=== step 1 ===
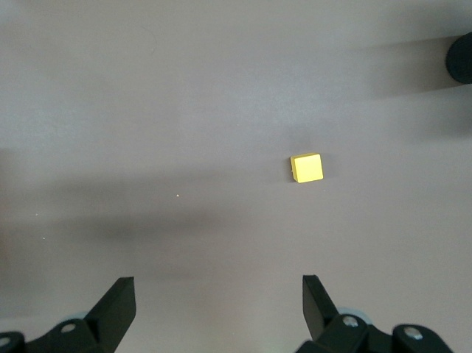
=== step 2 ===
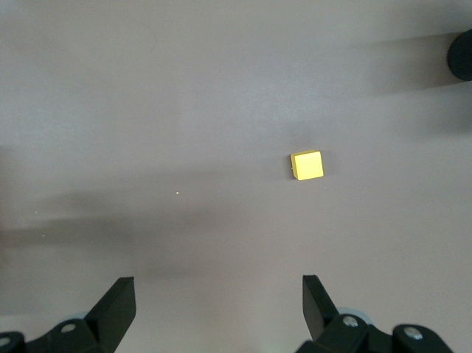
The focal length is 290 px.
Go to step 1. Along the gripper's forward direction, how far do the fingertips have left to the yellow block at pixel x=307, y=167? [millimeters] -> 392 mm
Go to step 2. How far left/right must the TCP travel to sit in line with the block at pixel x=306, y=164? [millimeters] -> right: 146 mm
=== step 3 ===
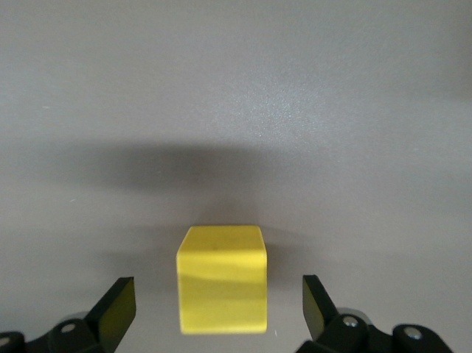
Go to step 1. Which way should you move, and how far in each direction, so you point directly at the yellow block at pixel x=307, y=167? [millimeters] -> right: 148 mm; up: 35 mm
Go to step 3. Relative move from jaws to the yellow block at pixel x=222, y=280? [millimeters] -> right: 2 mm; up: 6 mm; back: 10 mm
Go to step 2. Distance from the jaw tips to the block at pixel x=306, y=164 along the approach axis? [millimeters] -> 391 mm
